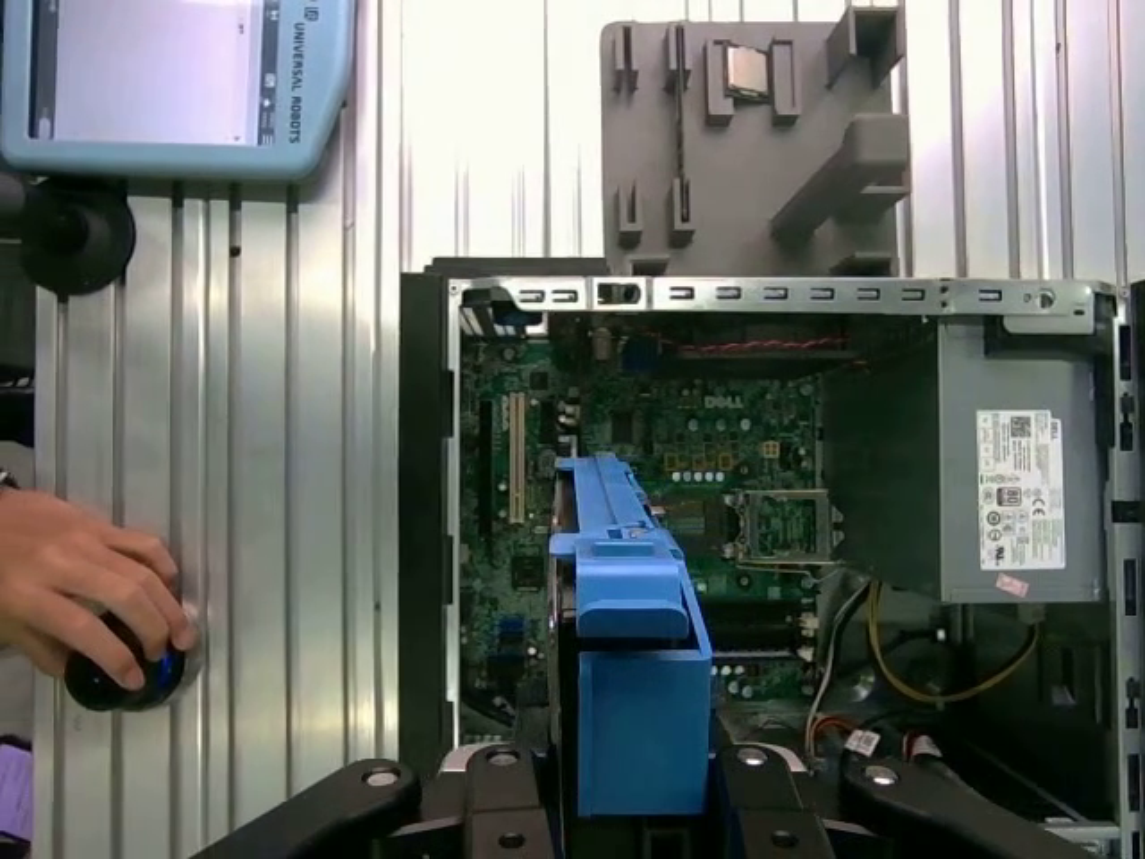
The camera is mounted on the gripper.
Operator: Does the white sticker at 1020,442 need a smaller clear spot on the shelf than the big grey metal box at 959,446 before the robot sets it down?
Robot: Yes
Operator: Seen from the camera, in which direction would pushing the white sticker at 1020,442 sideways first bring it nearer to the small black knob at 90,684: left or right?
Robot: Left
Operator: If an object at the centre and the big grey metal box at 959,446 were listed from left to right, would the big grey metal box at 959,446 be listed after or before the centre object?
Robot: After
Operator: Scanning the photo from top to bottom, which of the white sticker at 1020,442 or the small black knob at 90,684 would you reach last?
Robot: The small black knob
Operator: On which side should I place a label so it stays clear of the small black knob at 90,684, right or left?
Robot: Right
